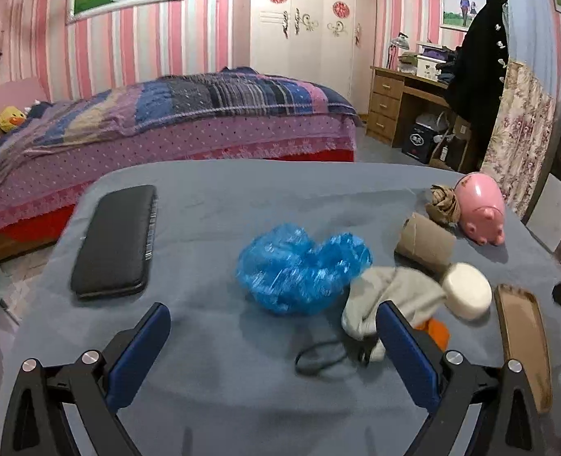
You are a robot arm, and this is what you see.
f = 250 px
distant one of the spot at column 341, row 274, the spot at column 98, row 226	spot at column 98, row 226
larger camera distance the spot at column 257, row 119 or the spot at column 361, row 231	spot at column 257, row 119
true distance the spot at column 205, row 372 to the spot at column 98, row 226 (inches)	7
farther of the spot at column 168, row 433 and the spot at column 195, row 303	spot at column 195, row 303
